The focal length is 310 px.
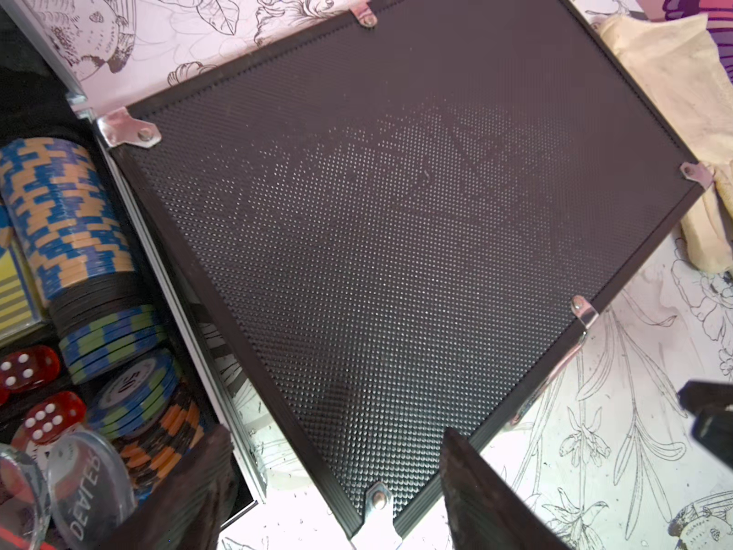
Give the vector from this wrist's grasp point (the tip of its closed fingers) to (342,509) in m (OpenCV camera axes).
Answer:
(0.000, 0.031, 0.018)

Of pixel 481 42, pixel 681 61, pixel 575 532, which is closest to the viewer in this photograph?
pixel 481 42

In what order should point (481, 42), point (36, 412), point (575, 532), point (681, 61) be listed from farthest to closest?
point (681, 61), point (575, 532), point (481, 42), point (36, 412)

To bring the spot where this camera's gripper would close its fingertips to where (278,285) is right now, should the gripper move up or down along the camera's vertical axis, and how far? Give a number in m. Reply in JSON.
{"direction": "up", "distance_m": 0.045}

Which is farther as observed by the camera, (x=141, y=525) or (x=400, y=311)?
(x=400, y=311)

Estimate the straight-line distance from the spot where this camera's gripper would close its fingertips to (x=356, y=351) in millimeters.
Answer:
38

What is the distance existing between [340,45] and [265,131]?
0.06 m

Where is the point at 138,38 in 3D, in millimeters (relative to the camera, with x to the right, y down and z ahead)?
(-153, -148, 189)

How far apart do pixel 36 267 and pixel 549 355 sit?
0.23 metres

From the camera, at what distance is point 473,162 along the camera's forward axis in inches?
6.63

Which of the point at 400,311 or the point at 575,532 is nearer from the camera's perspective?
the point at 400,311

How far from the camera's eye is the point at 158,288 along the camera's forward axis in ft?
0.47

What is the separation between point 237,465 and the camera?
136 mm

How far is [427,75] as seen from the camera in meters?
0.17

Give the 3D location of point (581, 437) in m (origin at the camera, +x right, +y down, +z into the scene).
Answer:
(0.144, 0.103, 0.227)

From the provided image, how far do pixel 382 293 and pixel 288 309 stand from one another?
0.135 feet

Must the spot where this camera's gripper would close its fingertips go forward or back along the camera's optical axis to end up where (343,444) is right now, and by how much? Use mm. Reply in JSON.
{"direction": "forward", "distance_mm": 23}

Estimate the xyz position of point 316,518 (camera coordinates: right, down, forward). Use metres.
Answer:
(-0.028, 0.123, 0.166)

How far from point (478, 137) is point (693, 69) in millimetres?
338

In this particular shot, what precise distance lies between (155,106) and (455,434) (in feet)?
0.53

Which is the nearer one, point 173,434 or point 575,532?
point 173,434

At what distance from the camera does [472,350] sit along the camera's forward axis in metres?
0.14

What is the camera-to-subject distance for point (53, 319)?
0.393ft

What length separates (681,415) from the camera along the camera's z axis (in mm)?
256

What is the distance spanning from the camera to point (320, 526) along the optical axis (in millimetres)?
166

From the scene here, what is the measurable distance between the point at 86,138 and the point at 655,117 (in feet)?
1.12

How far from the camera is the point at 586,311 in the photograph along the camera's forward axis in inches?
6.66
